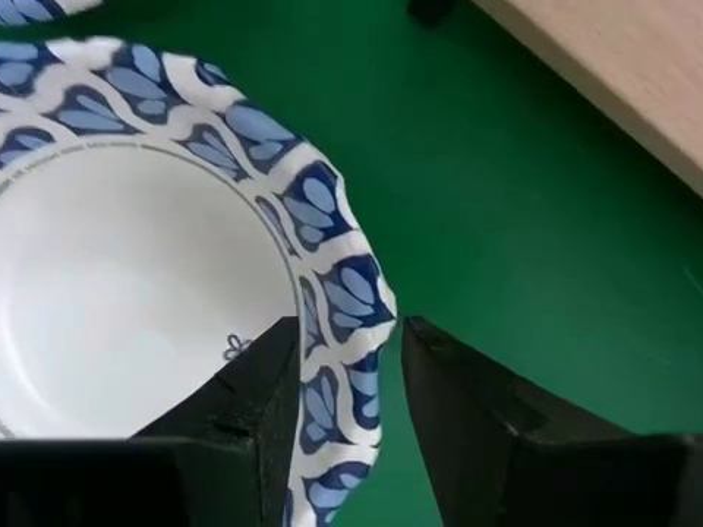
From the jaws, how far left or right is the wooden board at pixel x=675, y=63? Roughly is fine. Use a full sentence.

With respect to the gripper tips, the lateral displacement of the wooden board at pixel x=675, y=63 is 3 inches right.

Would the gripper still be short of the wooden board at pixel x=675, y=63 after advancing 0.5 inches in the direction it points? Reply YES or NO.

YES

